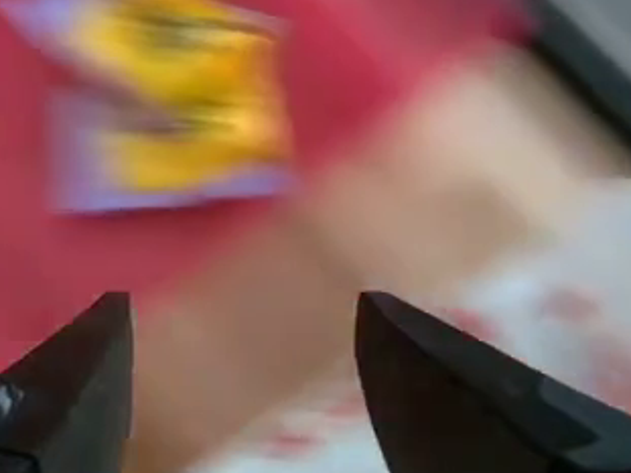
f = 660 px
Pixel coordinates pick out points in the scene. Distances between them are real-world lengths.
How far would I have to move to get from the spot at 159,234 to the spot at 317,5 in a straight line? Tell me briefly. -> The distance is about 12.6 cm.
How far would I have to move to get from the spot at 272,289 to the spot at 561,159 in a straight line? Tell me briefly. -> The distance is about 13.7 cm.
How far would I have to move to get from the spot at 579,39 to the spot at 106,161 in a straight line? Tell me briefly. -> The distance is about 20.4 cm.
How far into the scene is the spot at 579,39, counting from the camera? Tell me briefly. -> Approximately 29.7 cm.
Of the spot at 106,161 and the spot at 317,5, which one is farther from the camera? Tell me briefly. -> I think the spot at 317,5.
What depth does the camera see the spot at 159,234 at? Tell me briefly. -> About 25.3 cm.
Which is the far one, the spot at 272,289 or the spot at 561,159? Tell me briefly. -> The spot at 561,159 is deeper.
